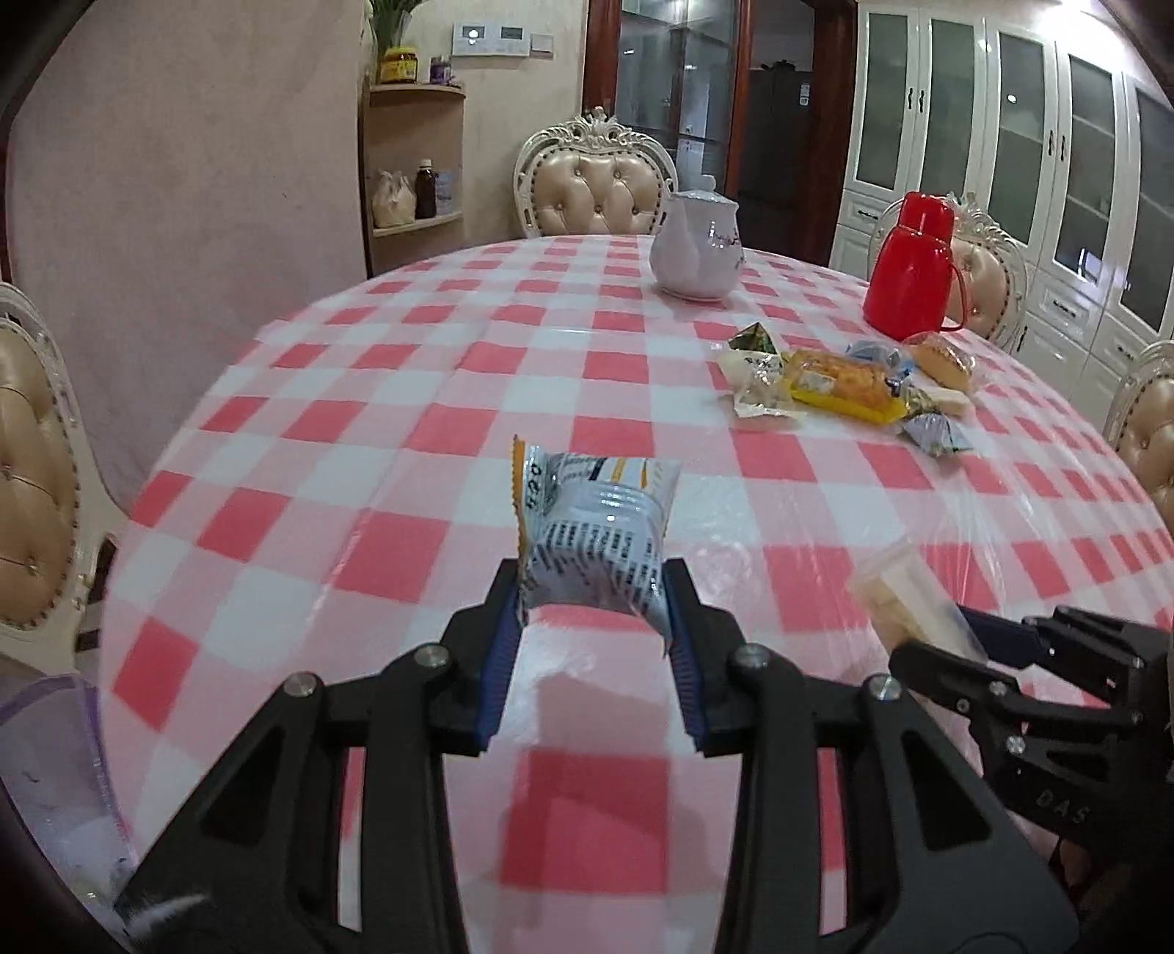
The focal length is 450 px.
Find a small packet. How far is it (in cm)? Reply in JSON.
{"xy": [593, 518], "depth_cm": 11.1}
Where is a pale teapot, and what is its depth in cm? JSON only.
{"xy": [695, 260], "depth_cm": 50.4}
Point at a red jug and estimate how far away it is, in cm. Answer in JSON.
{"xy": [915, 269], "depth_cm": 48.8}
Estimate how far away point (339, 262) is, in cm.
80.3
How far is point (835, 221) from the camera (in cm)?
203.3
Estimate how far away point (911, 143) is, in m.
1.461
